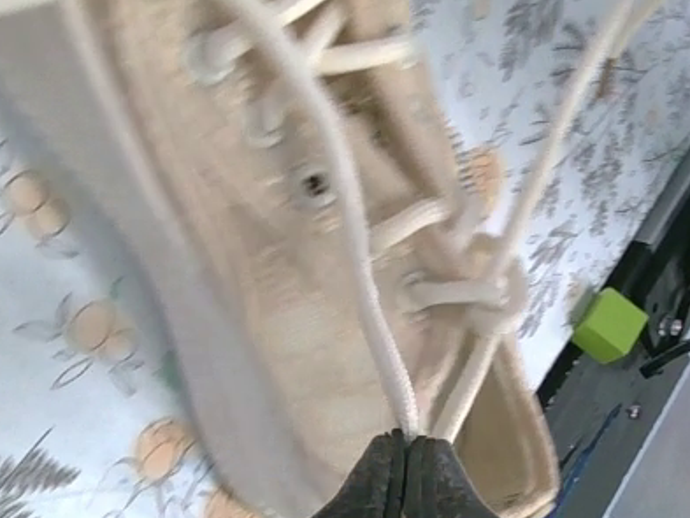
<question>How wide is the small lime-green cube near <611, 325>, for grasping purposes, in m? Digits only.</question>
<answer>0.028</answer>
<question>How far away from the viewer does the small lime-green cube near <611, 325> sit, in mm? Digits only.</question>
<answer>376</answer>
